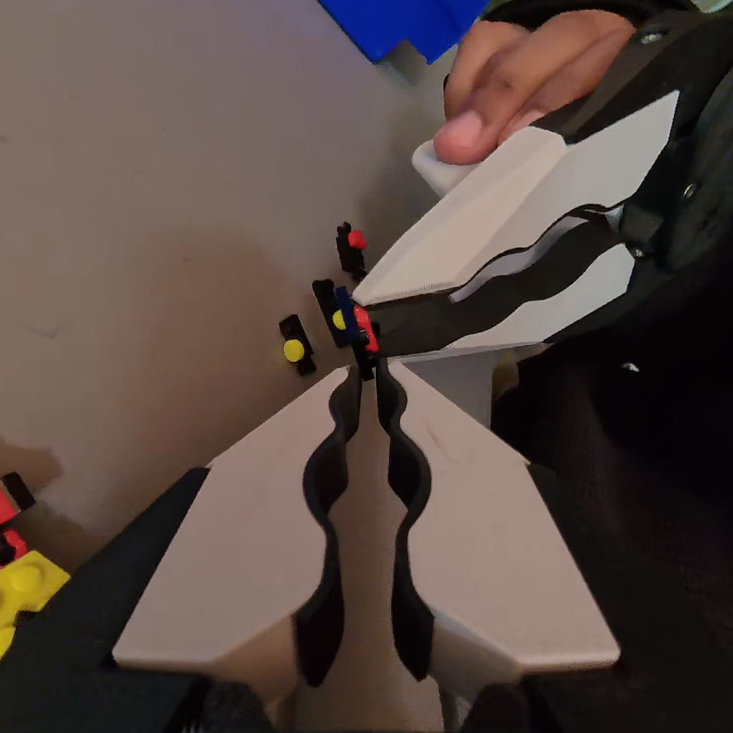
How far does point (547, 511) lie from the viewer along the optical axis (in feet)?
0.274

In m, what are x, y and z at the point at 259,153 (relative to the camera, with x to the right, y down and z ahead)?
(-0.043, -0.084, 0.223)

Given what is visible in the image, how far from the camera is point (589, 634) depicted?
0.208ft

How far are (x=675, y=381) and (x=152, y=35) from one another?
12.19 inches

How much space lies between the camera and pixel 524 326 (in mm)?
168

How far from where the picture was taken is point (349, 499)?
0.629ft

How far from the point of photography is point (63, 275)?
0.480ft

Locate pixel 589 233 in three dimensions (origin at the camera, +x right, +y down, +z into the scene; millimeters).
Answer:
(73, -42, 174)

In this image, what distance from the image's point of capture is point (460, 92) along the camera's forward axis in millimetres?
206

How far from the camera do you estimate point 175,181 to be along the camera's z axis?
0.187m

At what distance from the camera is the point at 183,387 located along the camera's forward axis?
0.523 feet

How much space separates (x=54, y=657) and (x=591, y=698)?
0.213 feet

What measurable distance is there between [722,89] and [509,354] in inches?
8.98

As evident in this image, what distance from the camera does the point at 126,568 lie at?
0.074 metres

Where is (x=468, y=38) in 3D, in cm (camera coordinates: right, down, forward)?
(3.9, -12.1, 21.0)
